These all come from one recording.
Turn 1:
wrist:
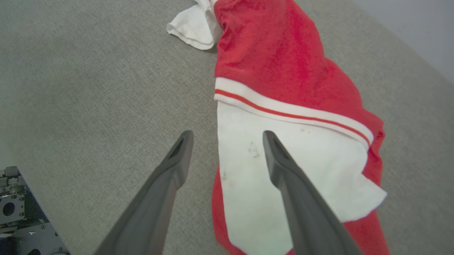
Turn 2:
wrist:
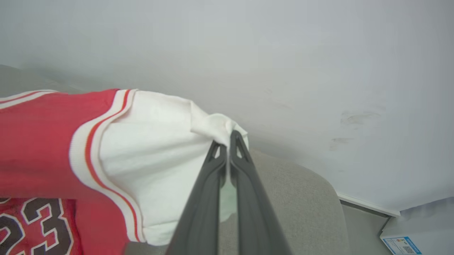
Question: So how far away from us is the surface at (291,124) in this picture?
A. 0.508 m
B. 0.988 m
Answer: A. 0.508 m

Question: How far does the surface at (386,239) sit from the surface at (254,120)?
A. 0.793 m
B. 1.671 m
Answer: A. 0.793 m

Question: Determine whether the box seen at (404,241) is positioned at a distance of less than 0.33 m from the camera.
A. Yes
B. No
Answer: B. No

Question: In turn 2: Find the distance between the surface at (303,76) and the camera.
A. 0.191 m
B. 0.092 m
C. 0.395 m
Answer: C. 0.395 m

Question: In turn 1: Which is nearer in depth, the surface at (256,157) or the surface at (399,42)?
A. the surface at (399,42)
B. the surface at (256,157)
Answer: B. the surface at (256,157)

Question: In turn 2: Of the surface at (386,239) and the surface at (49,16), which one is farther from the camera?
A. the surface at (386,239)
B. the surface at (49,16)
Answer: A. the surface at (386,239)

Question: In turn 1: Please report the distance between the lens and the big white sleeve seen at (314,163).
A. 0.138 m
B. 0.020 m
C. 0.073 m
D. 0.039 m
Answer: A. 0.138 m

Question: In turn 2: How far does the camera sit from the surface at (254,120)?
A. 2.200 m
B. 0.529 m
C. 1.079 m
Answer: B. 0.529 m

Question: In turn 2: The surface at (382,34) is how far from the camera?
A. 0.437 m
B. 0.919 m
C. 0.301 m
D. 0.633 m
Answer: C. 0.301 m

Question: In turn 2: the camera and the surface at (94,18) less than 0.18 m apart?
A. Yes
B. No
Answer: B. No

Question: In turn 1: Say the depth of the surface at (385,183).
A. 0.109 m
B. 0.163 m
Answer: B. 0.163 m

